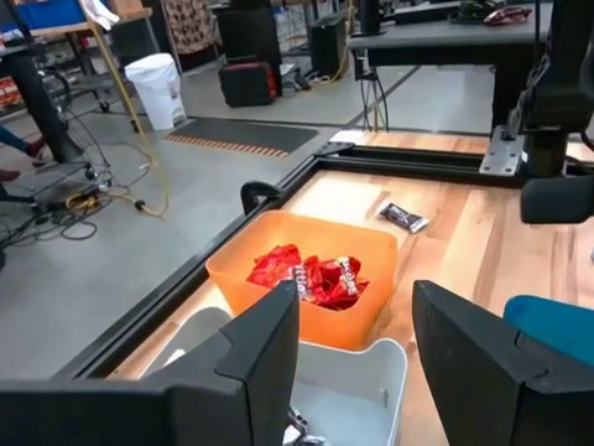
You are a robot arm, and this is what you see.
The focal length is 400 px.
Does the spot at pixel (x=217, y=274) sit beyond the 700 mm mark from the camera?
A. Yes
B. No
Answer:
B.
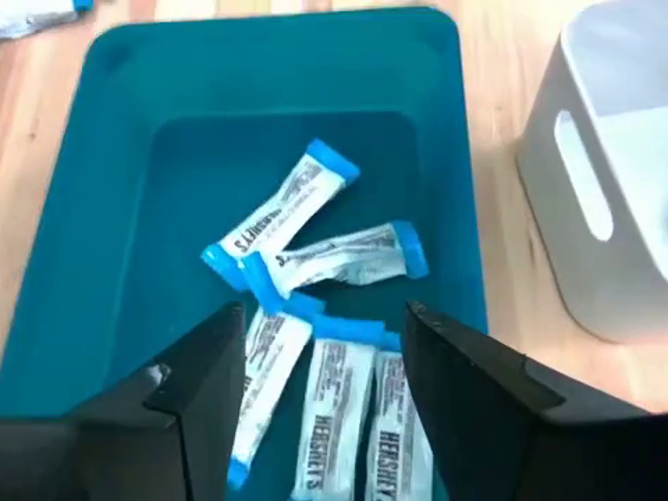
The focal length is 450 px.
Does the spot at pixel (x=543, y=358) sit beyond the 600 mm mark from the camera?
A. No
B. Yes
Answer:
A.
